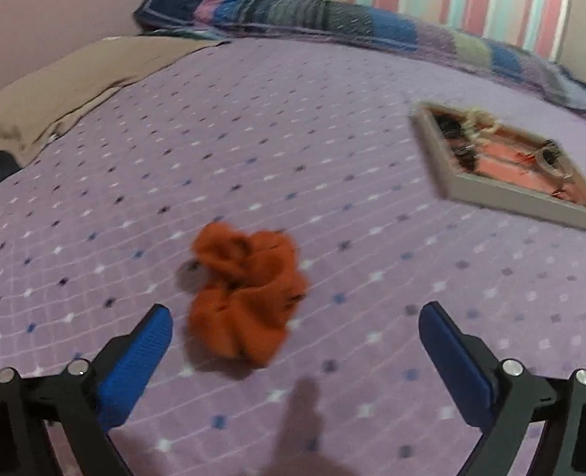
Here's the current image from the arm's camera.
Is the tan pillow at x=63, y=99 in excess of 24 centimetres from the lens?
yes
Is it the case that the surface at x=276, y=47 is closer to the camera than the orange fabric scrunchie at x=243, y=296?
no
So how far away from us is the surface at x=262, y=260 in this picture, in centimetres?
17.7 centimetres
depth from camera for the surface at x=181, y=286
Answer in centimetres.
20.6 centimetres
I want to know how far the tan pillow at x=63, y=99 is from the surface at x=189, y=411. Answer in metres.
0.582 metres
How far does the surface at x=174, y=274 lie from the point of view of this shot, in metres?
0.213 metres
